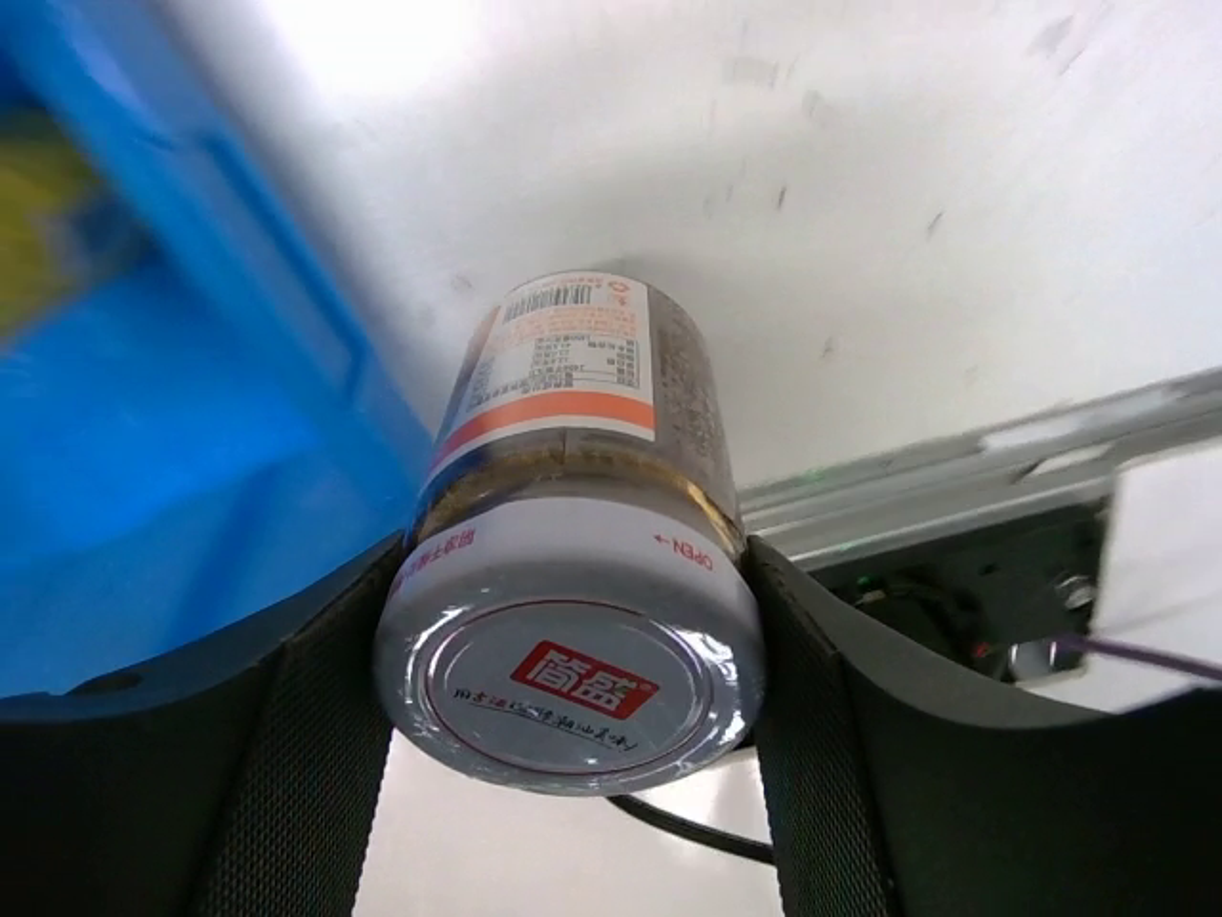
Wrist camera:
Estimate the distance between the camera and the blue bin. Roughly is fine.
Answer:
10 inches.
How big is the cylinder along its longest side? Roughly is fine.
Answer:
4 inches.
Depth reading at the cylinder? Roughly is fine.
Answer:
4 inches.
